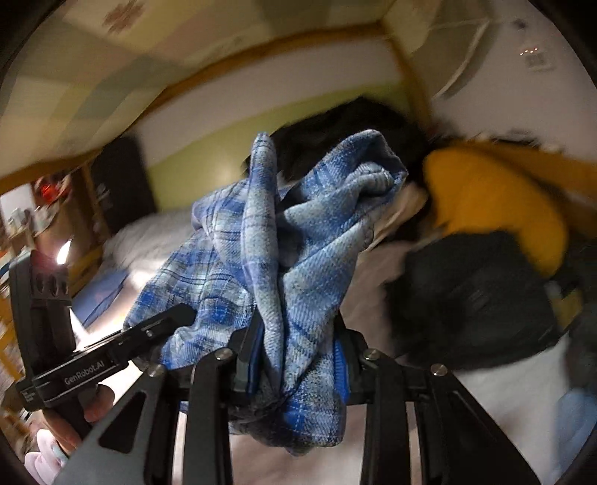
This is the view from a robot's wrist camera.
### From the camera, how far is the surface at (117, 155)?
About 94.5 centimetres

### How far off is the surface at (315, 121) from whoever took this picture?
About 77.5 centimetres

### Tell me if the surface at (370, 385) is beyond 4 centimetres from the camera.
Yes

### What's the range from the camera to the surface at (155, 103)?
About 88.5 centimetres

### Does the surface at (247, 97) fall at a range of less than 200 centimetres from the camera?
Yes

